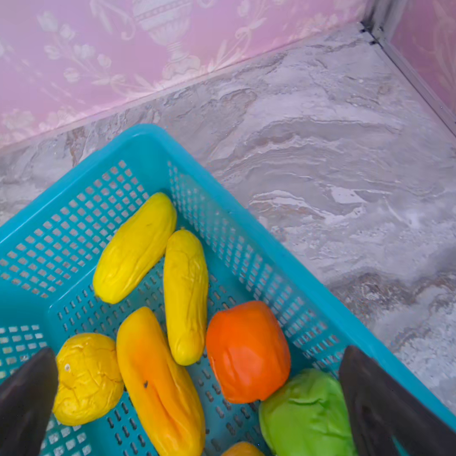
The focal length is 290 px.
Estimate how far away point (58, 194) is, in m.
0.285
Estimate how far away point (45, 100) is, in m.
0.451
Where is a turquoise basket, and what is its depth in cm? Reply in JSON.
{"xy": [68, 197], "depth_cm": 29.2}
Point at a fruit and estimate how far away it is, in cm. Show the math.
Location: (161, 375)
Opposite edges: (131, 401), (189, 375)
Span in the image = sqrt((189 - 131)^2 + (401 - 375)^2) = 64 px
True span ≈ 5.3 cm
Distance = focal length * true span / span in the image = 290 * 5.3 / 64 = 24.0 cm
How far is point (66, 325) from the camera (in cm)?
33.4
